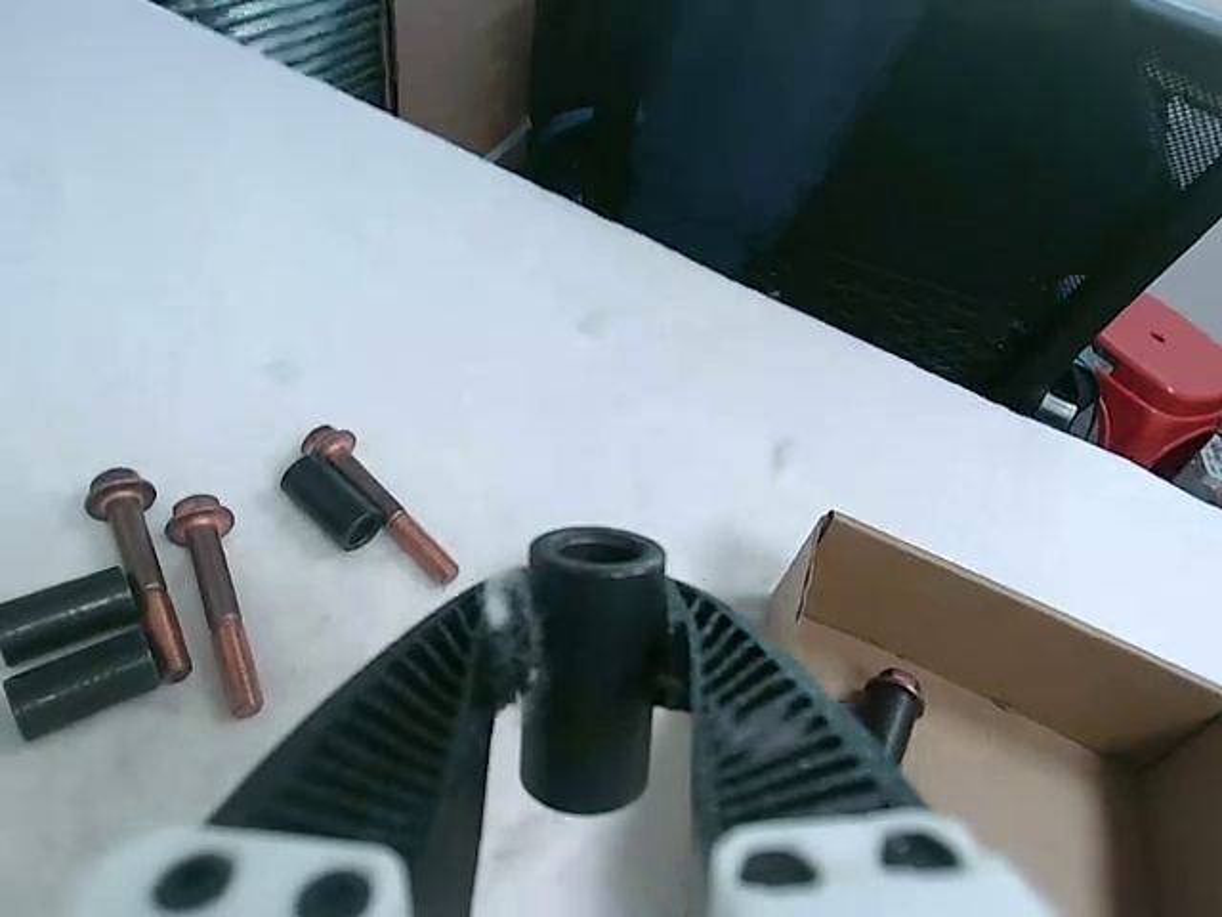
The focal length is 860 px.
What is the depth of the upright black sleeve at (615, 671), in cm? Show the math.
Actual size ≈ 2.0 cm
Opposite edges: (530, 667), (675, 674)
Size in the image = √((675 - 530)² + (674 - 667)²) = 145 px
Distance from the camera = focal length × actual size / size in the image = 860 × 2.0 / 145 = 11.9 cm
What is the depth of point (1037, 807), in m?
0.300
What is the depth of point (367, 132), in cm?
50.0
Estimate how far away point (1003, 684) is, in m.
0.320
